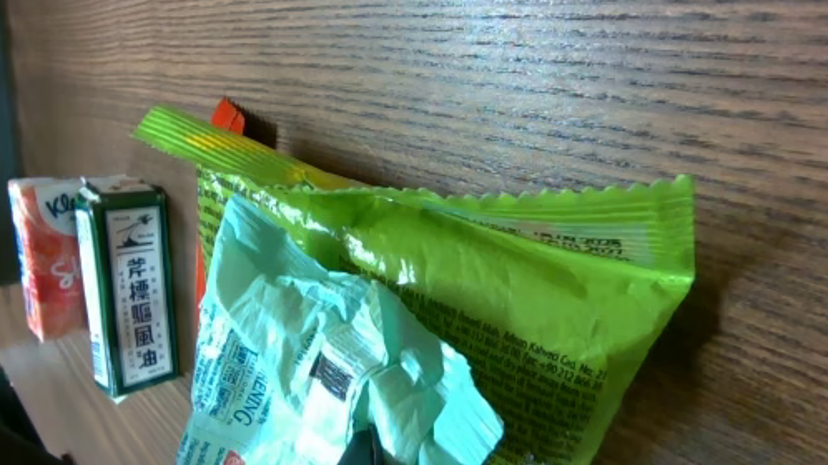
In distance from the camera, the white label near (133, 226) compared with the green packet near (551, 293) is farther.
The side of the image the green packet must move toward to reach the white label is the left.
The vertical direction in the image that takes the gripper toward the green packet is up.
